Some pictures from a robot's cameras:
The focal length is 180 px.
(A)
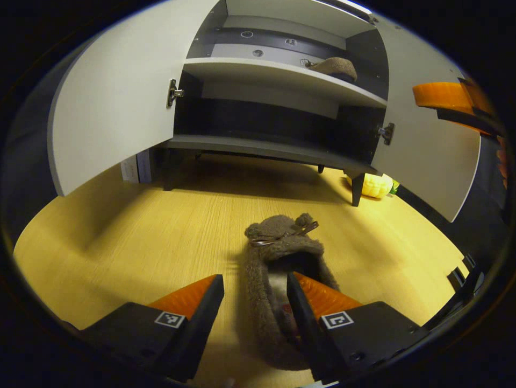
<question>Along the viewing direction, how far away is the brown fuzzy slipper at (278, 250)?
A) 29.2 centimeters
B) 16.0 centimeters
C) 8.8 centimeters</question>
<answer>B</answer>
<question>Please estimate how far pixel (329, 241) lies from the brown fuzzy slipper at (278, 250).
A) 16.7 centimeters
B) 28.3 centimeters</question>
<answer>A</answer>
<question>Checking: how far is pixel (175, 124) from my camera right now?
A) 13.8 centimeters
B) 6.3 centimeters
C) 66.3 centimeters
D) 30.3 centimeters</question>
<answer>D</answer>
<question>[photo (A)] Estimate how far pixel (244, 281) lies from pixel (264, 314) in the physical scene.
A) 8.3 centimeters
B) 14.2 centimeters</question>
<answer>A</answer>
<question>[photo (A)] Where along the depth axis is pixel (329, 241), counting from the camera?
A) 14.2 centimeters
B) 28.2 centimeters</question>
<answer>B</answer>
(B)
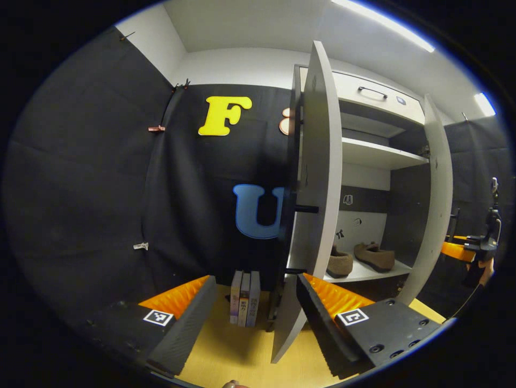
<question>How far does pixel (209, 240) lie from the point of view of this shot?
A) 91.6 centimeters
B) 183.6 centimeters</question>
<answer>A</answer>
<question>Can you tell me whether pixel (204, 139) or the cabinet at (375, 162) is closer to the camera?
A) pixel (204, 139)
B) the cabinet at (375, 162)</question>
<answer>B</answer>
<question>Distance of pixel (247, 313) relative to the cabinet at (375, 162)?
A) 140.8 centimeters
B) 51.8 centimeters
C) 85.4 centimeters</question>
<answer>C</answer>
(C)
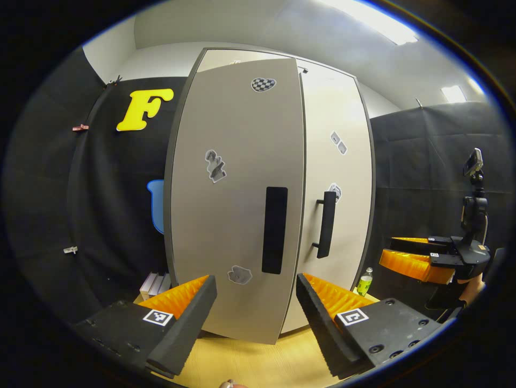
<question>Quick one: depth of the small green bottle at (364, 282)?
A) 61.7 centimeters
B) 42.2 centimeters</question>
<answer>A</answer>
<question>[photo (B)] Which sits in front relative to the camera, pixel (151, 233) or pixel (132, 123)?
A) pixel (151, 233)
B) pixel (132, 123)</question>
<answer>B</answer>
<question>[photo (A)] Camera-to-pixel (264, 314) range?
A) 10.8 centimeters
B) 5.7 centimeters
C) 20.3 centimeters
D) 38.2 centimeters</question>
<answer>A</answer>
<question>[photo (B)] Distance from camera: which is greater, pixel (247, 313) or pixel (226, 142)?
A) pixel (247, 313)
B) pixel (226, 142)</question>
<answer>B</answer>
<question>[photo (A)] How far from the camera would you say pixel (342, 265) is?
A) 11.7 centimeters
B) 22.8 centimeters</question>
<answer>B</answer>
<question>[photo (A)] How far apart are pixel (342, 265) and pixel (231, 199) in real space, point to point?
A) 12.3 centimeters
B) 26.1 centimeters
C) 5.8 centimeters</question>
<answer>B</answer>
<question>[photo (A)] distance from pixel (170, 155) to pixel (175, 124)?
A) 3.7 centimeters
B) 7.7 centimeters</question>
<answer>B</answer>
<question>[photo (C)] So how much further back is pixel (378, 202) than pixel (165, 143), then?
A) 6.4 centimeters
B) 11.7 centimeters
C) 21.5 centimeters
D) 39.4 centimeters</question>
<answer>C</answer>
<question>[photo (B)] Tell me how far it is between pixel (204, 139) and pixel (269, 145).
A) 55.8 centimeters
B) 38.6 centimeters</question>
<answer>B</answer>
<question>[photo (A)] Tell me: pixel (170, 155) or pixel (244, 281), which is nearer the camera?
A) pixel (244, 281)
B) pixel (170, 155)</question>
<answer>A</answer>
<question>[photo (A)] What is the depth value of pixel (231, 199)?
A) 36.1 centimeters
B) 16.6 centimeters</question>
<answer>A</answer>
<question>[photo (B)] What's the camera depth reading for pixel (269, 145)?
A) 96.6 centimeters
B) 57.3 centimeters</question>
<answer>A</answer>
